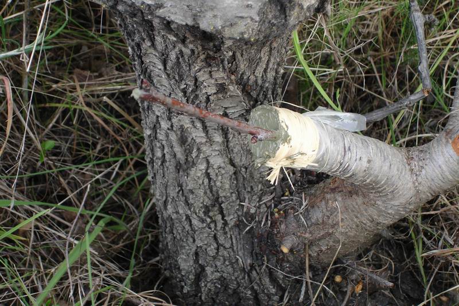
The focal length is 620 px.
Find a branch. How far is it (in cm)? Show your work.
Position in the image: (202, 113)
Opposite edges: (133, 90), (274, 138)
Apparent size = sqrt((274 - 133)**2 + (138 - 90)**2) = 149 px
Actual size ~ 8.3 cm
Distance from the camera = focal length * actual size / apparent size = 620 * 8.3 / 149 = 34.5 cm
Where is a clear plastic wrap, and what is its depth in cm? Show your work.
Position in the image: (338, 119)
Opposite edges: (304, 112), (366, 124)
Apparent size = sqrt((366 - 304)**2 + (124 - 112)**2) = 63 px
Actual size ~ 4.8 cm
Distance from the camera = focal length * actual size / apparent size = 620 * 4.8 / 63 = 47.2 cm
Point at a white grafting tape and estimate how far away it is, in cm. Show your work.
Position in the image: (295, 143)
Opposite edges: (273, 183), (304, 116)
Apparent size = sqrt((304 - 273)**2 + (183 - 116)**2) = 74 px
Actual size ~ 5.1 cm
Distance from the camera = focal length * actual size / apparent size = 620 * 5.1 / 74 = 42.7 cm
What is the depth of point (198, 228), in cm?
55.4
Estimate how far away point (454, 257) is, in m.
0.57
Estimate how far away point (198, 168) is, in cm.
51.0
